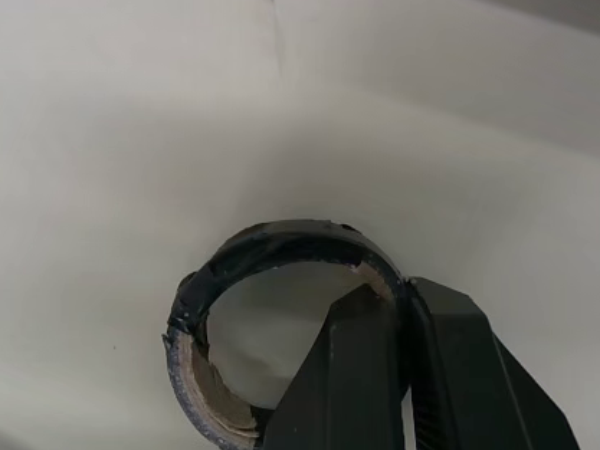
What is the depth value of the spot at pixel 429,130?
100 mm
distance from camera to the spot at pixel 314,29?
99 mm
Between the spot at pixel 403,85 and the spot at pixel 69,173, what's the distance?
64 mm
